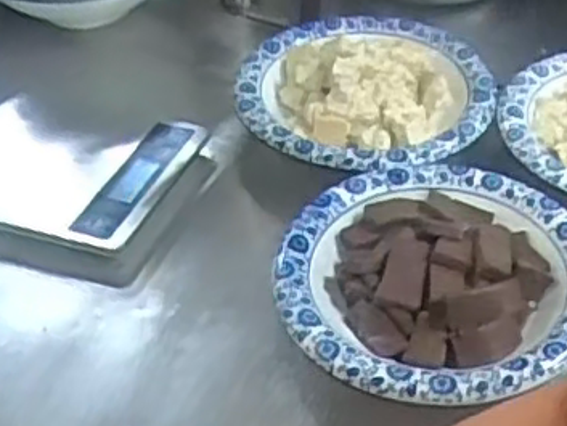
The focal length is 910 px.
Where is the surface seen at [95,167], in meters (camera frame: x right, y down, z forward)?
(-0.188, -0.045, 0.941)

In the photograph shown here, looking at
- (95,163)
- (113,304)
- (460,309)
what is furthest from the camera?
(95,163)

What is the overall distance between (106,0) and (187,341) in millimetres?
465

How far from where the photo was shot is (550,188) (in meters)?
0.66

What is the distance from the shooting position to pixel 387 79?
755 millimetres

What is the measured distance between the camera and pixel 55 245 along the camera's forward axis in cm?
67.9

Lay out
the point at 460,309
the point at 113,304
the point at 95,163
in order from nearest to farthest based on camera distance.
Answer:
the point at 460,309, the point at 113,304, the point at 95,163

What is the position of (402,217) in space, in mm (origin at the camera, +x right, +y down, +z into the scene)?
(84, 3, 642)

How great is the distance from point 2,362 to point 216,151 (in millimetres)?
261

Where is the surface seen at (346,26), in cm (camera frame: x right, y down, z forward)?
(5.9, -17.3, 85.1)

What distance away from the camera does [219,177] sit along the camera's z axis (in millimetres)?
745

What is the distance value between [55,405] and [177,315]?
100 mm

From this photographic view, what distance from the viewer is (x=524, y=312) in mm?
577

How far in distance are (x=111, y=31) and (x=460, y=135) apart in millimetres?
425

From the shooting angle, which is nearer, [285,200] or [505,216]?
[505,216]

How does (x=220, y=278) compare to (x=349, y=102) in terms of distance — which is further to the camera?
(x=349, y=102)

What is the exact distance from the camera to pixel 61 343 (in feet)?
2.06

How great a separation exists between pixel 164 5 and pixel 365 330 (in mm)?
522

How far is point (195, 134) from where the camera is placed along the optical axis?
2.489ft

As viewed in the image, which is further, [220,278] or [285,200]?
[285,200]

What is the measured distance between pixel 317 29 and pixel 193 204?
0.752 feet

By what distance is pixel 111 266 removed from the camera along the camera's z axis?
66.9cm

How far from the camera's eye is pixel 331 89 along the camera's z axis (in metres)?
0.75
